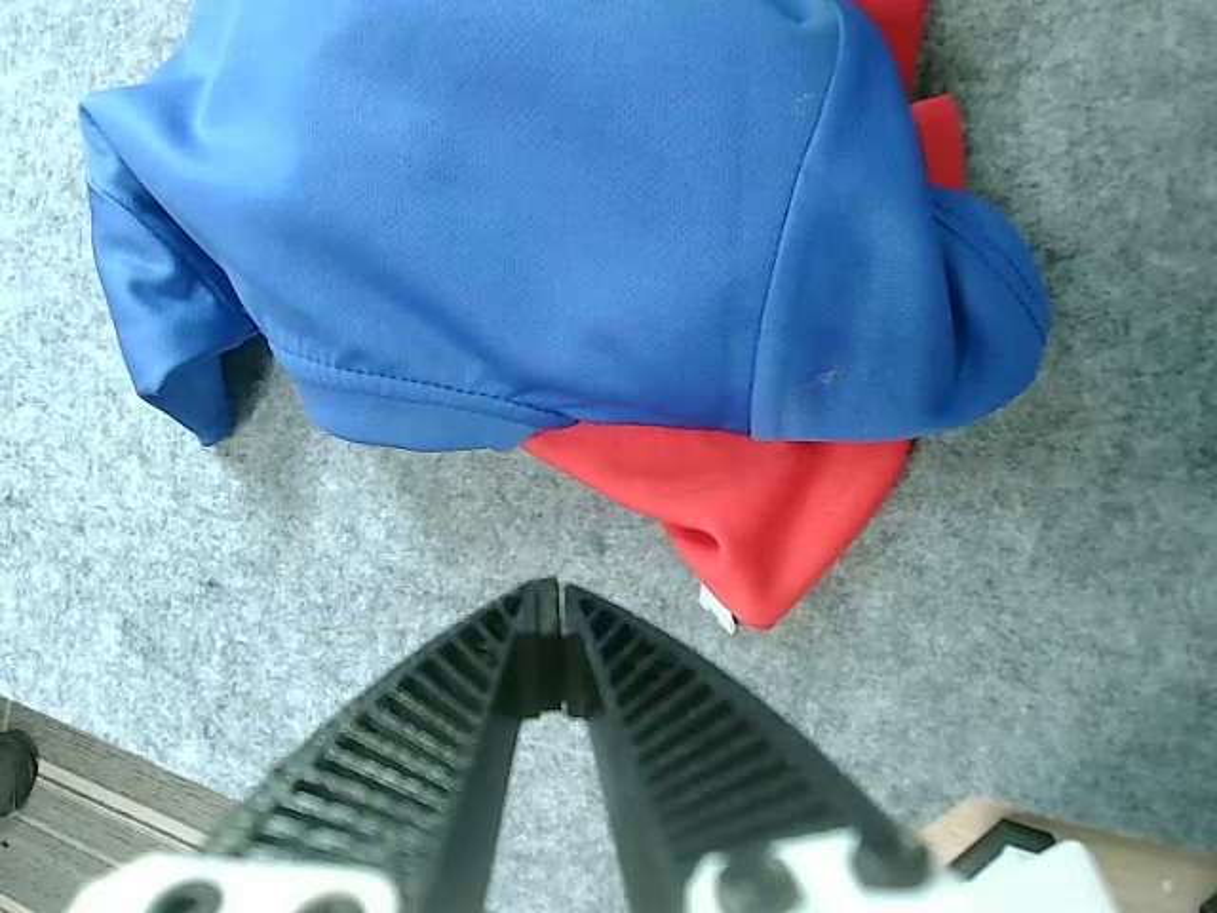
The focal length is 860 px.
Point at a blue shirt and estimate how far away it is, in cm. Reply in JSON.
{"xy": [554, 212], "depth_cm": 19.8}
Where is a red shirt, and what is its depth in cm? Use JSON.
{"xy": [780, 514], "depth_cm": 23.6}
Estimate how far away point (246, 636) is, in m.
0.325
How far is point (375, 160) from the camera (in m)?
0.204
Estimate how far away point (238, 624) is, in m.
0.326
